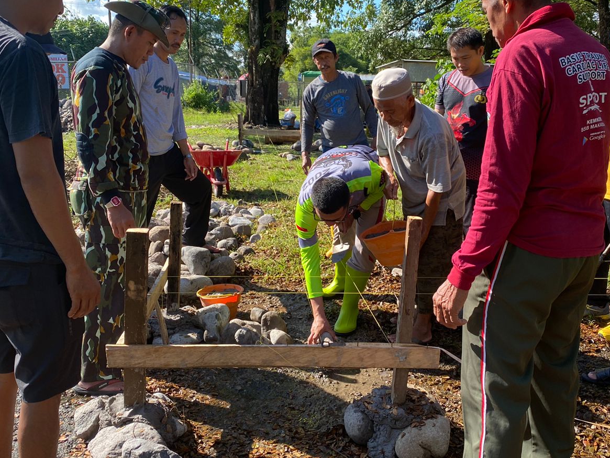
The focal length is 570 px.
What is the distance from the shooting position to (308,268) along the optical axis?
323 centimetres

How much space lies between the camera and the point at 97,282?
206cm

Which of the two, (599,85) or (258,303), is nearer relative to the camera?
(599,85)

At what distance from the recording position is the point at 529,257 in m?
1.98

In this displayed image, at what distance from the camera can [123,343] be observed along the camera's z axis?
2892 mm

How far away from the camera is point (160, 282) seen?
11.5 ft

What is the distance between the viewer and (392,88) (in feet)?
10.7

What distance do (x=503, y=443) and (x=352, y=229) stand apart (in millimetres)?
2269

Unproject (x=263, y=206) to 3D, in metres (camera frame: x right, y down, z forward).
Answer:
(-0.57, -0.31, 7.73)

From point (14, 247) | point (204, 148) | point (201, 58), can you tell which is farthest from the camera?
point (201, 58)

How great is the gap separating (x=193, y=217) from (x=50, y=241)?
3.30 meters

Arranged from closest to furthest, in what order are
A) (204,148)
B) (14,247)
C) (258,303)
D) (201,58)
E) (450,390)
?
(14,247) → (450,390) → (258,303) → (204,148) → (201,58)

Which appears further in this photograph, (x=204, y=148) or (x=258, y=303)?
(x=204, y=148)

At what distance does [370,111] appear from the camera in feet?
18.2

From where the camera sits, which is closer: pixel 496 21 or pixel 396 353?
pixel 496 21

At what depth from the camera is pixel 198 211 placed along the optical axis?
5.19 meters

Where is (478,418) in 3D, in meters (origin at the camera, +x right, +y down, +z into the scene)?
(0.64, 0.70, 2.11)

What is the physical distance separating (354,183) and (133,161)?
129 cm

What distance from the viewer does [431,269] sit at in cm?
392

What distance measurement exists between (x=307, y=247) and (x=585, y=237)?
159 centimetres

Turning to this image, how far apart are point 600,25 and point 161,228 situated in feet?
38.9

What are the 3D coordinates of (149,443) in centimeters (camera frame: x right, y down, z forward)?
(-69, 95, 252)

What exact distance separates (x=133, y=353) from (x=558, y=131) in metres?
2.13
